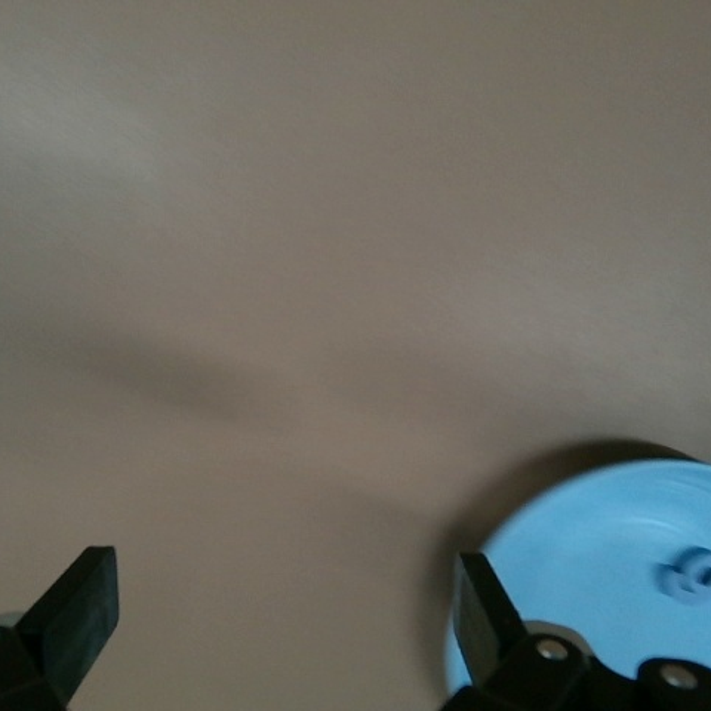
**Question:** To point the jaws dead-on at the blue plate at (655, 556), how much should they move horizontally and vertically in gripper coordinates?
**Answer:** 18.3 cm to the right, 5.1 cm down

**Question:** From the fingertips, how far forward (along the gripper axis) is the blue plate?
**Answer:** 12.9 cm

